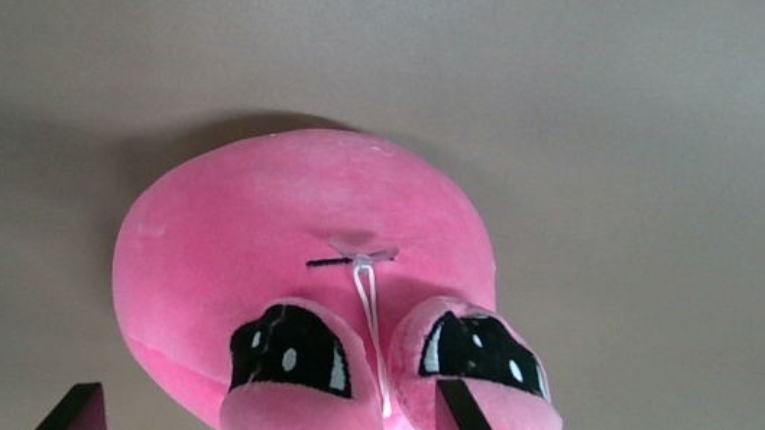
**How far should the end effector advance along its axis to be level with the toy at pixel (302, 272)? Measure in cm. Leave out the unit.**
4

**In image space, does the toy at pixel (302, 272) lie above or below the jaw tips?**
above

